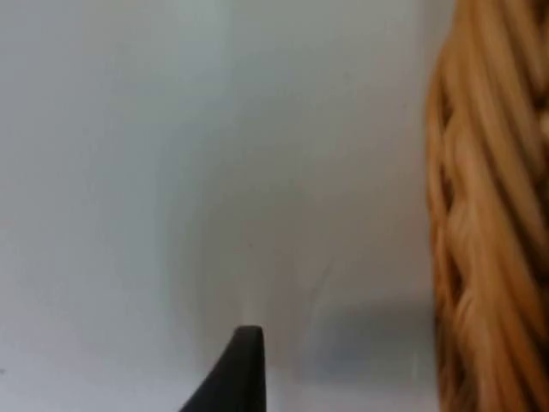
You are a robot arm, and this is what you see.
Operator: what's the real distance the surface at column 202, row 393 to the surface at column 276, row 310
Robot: ~1.1 in
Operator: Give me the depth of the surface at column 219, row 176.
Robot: About 4.9 in.
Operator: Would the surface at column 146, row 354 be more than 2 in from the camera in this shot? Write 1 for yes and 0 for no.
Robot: 1
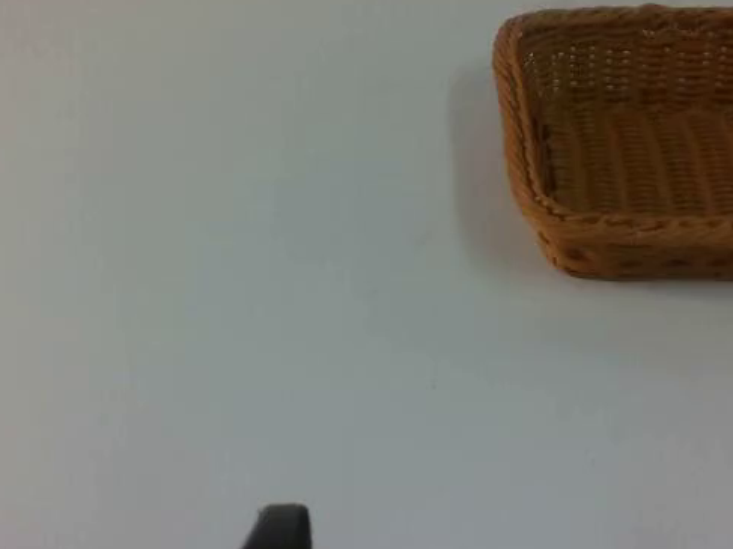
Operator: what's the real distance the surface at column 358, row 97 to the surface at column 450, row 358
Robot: ~9.0 in
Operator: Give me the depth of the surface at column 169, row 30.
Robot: About 26.8 in.
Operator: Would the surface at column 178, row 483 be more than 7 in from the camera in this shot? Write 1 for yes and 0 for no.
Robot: 1
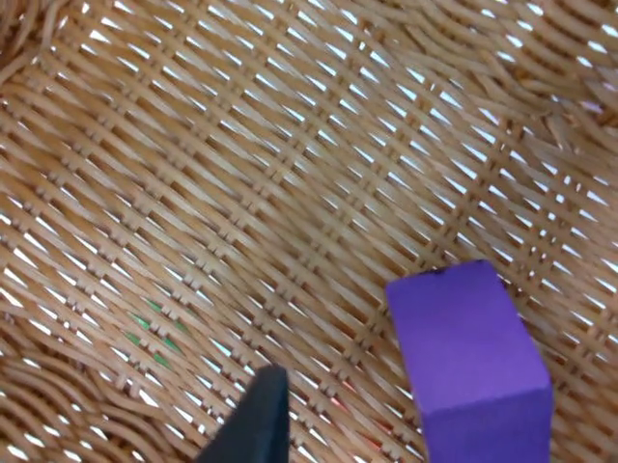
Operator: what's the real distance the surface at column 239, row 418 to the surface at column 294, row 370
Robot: ~4.0 in
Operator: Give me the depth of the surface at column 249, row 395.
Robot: About 4.0 in.
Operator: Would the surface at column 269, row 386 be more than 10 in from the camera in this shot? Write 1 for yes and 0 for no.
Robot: 0
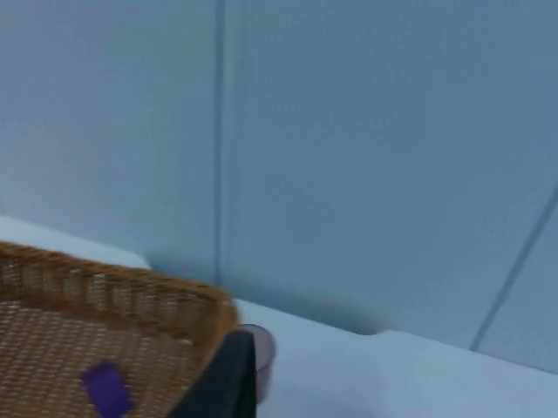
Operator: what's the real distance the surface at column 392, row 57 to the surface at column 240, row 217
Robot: ~12.6 in
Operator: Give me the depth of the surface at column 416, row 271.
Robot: About 28.4 in.
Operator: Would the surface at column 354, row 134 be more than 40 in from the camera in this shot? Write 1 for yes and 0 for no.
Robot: 0
